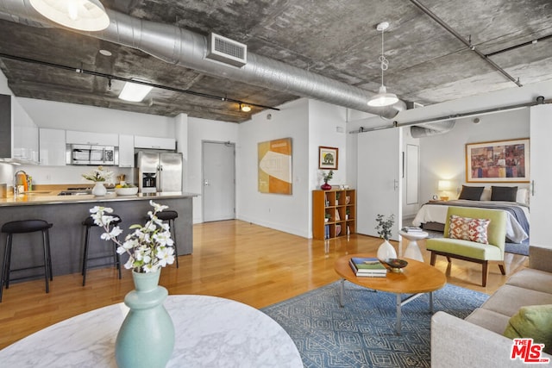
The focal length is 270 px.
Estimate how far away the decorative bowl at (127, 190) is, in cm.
399.0
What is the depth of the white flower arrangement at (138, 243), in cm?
96.1
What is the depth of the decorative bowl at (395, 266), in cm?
247.1
